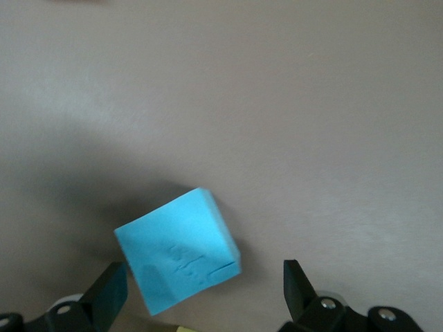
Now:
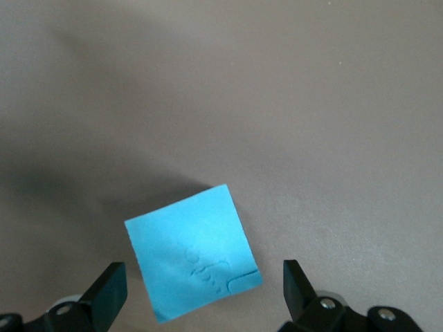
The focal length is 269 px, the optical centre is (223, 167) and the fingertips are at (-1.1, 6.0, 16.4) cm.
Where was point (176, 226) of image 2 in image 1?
[159, 228]
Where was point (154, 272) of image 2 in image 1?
[144, 272]
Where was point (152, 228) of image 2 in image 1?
[139, 232]
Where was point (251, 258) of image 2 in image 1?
[228, 251]
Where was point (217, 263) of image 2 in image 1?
[198, 258]
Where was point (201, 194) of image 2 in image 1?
[180, 198]
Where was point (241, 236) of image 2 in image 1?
[217, 233]
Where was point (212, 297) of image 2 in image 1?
[195, 289]
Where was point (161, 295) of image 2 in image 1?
[151, 291]
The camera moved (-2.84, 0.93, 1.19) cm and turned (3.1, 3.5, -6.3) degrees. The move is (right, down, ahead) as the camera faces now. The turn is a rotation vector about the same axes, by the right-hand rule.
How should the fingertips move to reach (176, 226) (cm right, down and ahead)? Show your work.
Match in image 1: (159, 228)
Lens distortion: small
Without the rotation = (159, 228) rotated by (-3.1, -3.5, 6.3) degrees = (133, 236)
Disparity in x = 133 - 176 = -43 px
Pixels from centre = 133 - 223 = -90 px
Depth = (focal length * move right - pixels from centre * move ahead) / disparity = (269 * (-2.84) - (-90) * 1.19) / (-43) = (-763.96 - (-107.1)) / (-43) = -656.86 / (-43) = 15.3 cm
Right of the camera = (x - centre x) * depth / focal length = (176 - 223) * 15.3 / 269 = -2.7 cm
Down from the camera = (y - centre y) * depth / focal length = (226 - 167) * 15.3 / 269 = 3.4 cm
From the fingertips = (right, down, depth) - fingertips = (-2.7, 3.4, 15.3) - (-1.1, 6.0, 16.4) = (-1.6, -2.6, -1.1) cm
If I closed now, would that point be between the fingertips? no
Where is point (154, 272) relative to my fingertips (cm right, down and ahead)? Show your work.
Match in image 1: (144, 272)
Lens distortion: small
Without the rotation = (144, 272) rotated by (-3.1, -3.5, 6.3) degrees = (111, 281)
Disparity in x = 111 - 154 = -43 px
Pixels from centre = 111 - 223 = -112 px
Depth = (focal length * move right - pixels from centre * move ahead) / disparity = (269 * (-2.84) - (-112) * 1.19) / (-43) = (-763.96 - (-133.28)) / (-43) = -630.68 / (-43) = 14.7 cm
Right of the camera = (x - centre x) * depth / focal length = (154 - 223) * 14.7 / 269 = -3.8 cm
Down from the camera = (y - centre y) * depth / focal length = (272 - 167) * 14.7 / 269 = 5.7 cm
From the fingertips = (right, down, depth) - fingertips = (-3.8, 5.7, 14.7) - (-1.1, 6.0, 16.4) = (-2.7, -0.3, -1.7) cm
If I closed now, would that point be between the fingertips? maybe
